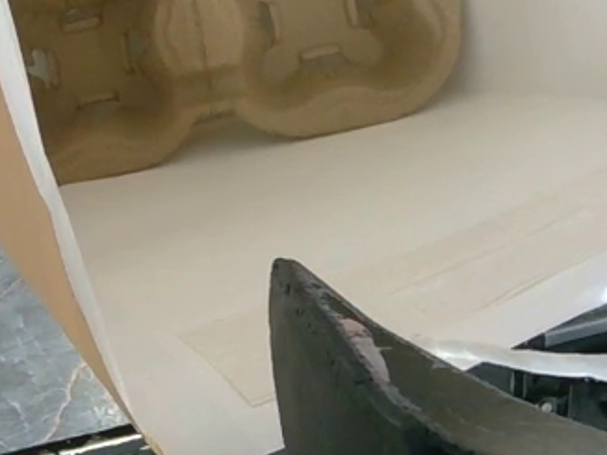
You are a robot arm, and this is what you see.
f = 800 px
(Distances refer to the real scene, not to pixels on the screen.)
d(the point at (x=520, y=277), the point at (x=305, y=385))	10 cm
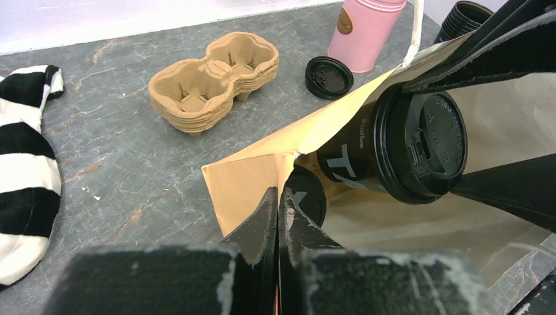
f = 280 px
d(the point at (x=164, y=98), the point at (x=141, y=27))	28 cm
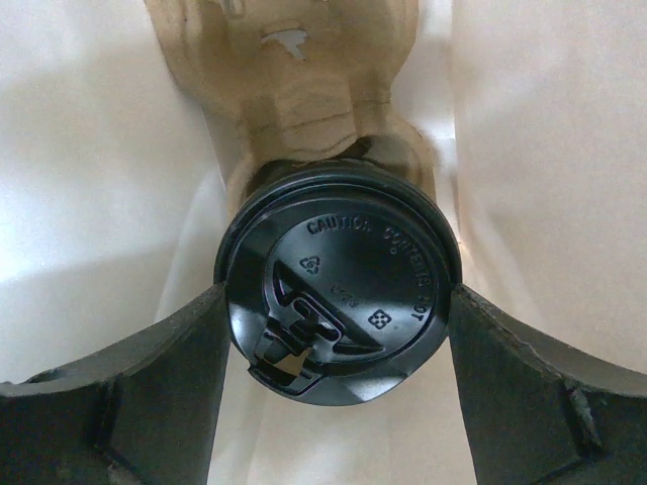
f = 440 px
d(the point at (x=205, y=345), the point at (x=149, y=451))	3 cm
